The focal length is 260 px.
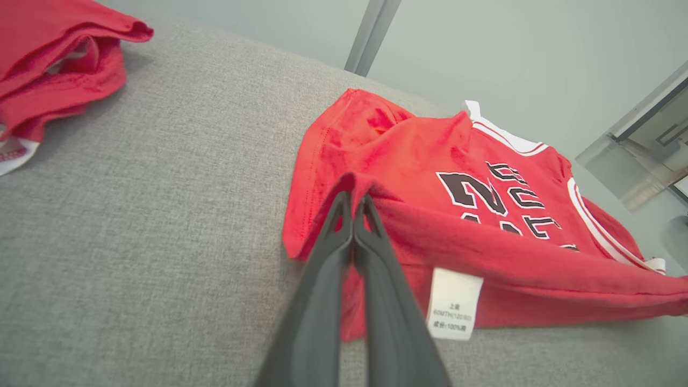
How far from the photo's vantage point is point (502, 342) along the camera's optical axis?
0.566 ft

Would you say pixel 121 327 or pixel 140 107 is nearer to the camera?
pixel 121 327

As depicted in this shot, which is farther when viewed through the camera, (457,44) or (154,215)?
(457,44)

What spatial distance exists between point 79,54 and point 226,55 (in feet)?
0.46

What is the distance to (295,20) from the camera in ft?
2.02

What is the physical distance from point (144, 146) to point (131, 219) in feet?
0.18

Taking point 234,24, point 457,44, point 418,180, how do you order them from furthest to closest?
1. point 457,44
2. point 234,24
3. point 418,180

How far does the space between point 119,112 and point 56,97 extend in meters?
0.04

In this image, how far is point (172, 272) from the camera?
126 millimetres

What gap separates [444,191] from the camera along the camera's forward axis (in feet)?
0.78

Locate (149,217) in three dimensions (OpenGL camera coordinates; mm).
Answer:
(-106, -19, -138)

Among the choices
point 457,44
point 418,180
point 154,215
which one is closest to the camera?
point 154,215

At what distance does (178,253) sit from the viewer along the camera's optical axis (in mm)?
132

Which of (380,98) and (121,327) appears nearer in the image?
(121,327)

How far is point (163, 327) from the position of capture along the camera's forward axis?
11.2 cm

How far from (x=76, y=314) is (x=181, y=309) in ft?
0.13

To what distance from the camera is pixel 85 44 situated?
6.16 inches

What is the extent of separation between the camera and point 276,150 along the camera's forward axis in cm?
20.5

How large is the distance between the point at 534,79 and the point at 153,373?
3.437ft

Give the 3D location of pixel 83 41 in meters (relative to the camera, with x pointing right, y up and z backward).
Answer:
(-0.165, 0.088, -0.154)

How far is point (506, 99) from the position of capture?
0.84m

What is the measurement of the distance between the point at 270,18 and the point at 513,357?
28.50 inches

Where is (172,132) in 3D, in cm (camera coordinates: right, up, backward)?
(-12.1, 3.5, -17.9)
